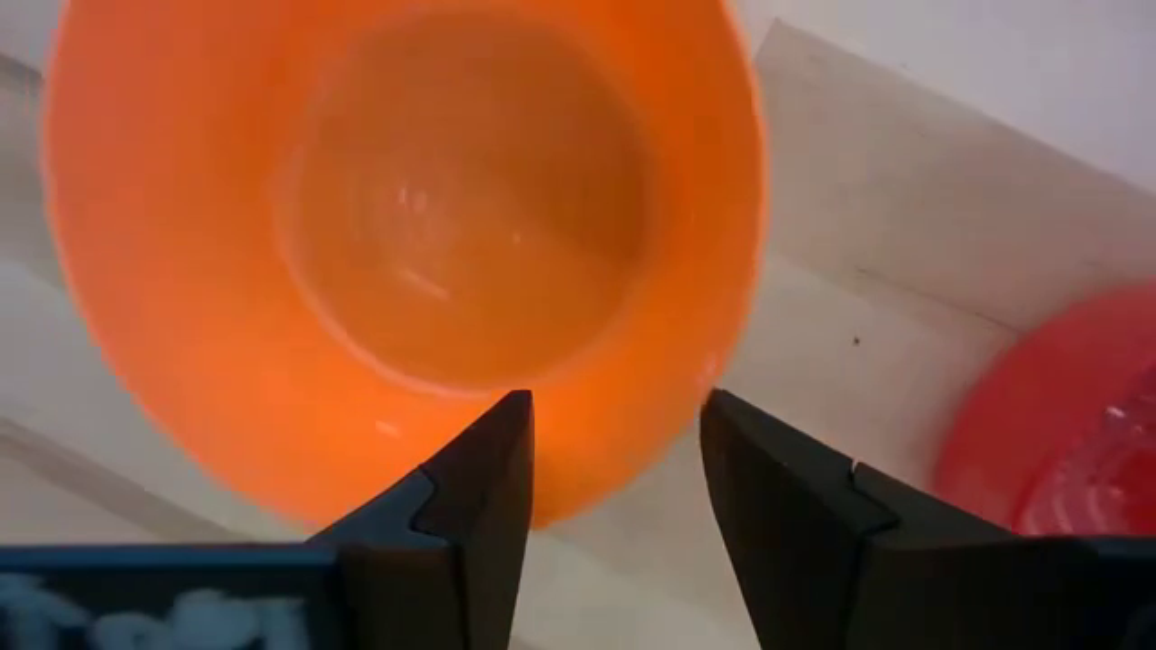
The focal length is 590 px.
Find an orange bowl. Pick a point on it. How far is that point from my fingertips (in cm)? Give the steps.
Where the fingertips would meet: at (632, 420), depth ≈ 10.9 cm
Orange bowl: at (407, 201), depth ≈ 13.9 cm
Forward = object depth - fingertip depth = 13.9 - 10.9 = 3.0 cm
Right of the fingertips ≈ -5.0 cm
Down from the fingertips ≈ -4.7 cm
Straight-line distance = sqrt(forward^2 + right^2 + down^2) = sqrt(3.0^2 + (-5.0)^2 + (-4.7)^2) = 7.5 cm
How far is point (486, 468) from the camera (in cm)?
7.4
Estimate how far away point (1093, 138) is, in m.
0.117
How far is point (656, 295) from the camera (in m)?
0.129
